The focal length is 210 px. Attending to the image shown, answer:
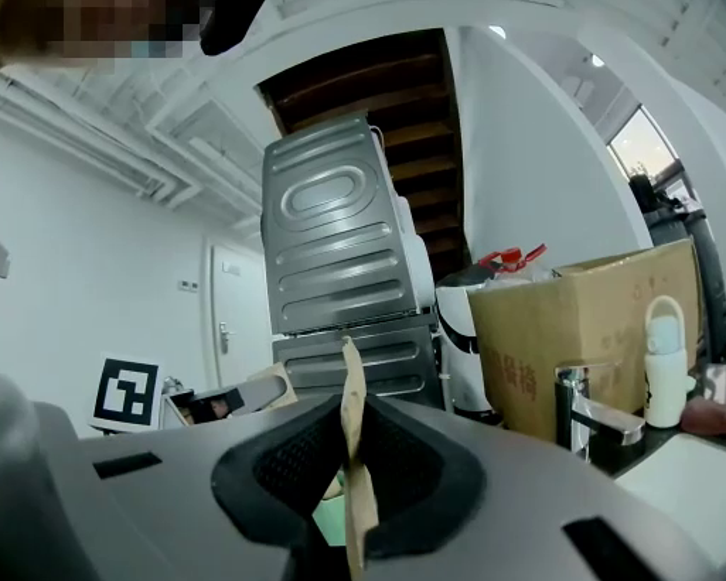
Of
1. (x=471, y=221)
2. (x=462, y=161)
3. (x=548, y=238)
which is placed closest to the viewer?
(x=548, y=238)

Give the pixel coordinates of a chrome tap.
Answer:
[580, 416]

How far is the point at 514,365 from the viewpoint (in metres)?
0.479

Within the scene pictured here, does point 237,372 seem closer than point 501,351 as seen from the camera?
No

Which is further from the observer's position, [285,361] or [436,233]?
[436,233]

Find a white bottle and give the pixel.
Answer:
(665,361)

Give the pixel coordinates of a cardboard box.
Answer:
(583, 324)

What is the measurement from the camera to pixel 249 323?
237.0 centimetres

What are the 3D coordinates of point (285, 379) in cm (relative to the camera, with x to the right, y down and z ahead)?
(-9.2, 10.7, 23.6)

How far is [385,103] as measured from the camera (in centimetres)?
120.3

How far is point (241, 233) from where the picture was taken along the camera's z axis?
8.147 feet

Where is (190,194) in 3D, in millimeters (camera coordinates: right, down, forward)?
(-1502, -841, 1455)

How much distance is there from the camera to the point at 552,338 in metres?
0.322

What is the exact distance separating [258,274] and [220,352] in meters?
1.179

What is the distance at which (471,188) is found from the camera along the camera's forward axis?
169.5cm

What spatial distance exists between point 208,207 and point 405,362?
259.3cm

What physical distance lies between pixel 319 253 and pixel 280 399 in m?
0.504

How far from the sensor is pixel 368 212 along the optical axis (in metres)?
0.646

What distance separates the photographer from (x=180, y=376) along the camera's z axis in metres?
1.401

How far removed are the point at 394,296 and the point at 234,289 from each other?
2.258m
